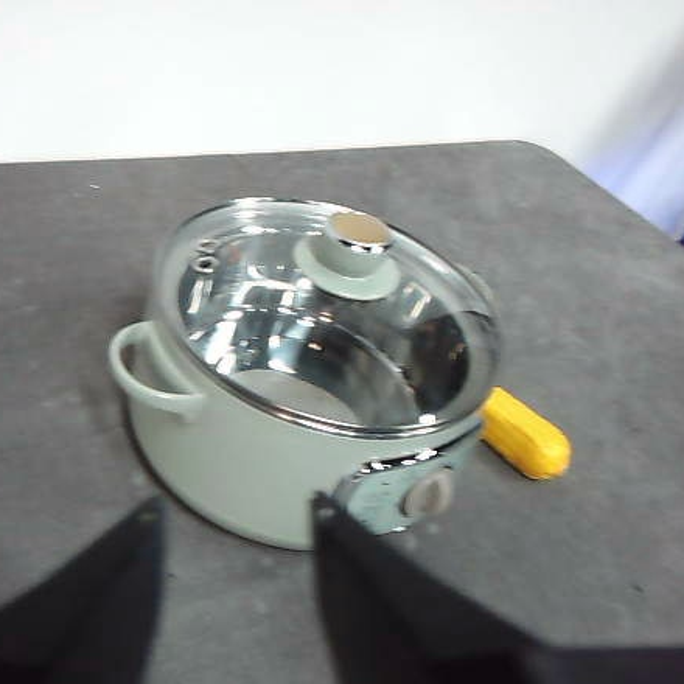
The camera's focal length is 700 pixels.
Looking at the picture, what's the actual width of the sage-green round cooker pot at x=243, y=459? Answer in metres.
0.215 m
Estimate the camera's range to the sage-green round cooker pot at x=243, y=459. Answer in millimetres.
413 mm
